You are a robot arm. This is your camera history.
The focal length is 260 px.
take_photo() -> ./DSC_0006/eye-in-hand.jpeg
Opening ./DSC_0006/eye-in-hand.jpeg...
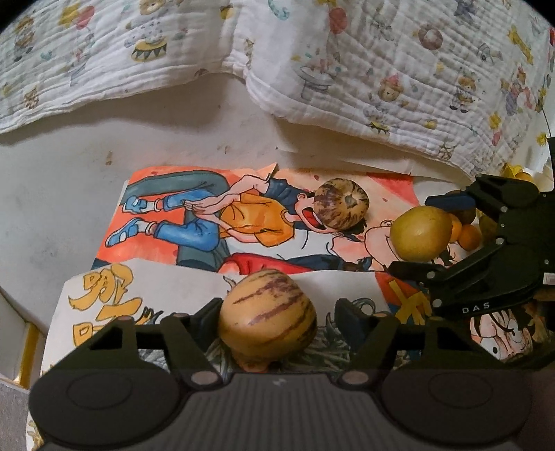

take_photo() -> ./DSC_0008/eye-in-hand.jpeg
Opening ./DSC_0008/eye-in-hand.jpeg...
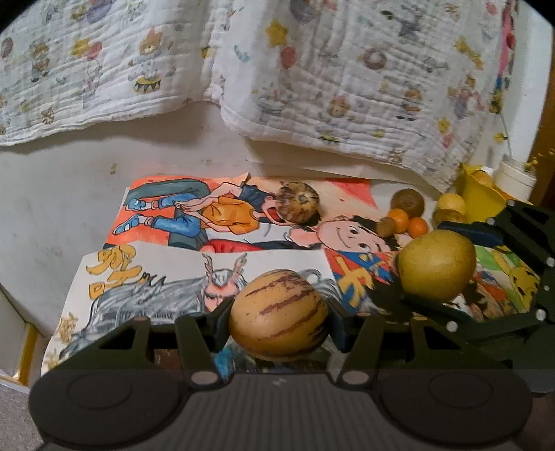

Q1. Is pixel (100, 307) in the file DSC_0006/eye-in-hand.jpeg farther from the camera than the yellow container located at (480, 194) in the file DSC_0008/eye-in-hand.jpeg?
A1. No.

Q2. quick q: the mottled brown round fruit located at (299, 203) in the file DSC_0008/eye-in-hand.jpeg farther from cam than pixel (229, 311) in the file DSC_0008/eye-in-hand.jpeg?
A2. Yes.

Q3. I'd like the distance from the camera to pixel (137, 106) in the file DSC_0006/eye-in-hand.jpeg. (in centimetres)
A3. 22.2 cm.

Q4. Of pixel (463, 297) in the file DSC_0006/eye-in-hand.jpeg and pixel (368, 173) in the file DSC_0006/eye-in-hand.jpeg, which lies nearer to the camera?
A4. Pixel (463, 297) in the file DSC_0006/eye-in-hand.jpeg.

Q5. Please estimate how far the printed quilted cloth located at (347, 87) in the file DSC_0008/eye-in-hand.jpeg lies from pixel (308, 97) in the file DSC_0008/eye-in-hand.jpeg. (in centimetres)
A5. 6.0 cm.

